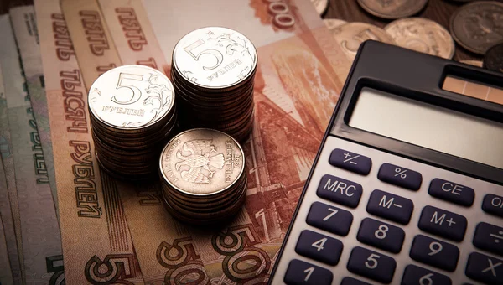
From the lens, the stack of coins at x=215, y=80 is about 0.261 m away.
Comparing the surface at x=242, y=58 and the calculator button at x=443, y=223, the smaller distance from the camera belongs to the calculator button at x=443, y=223.
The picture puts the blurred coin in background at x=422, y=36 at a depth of 0.307 m.
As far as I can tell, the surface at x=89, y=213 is 0.265 m from the camera.
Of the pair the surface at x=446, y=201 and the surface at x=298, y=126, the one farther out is the surface at x=298, y=126.
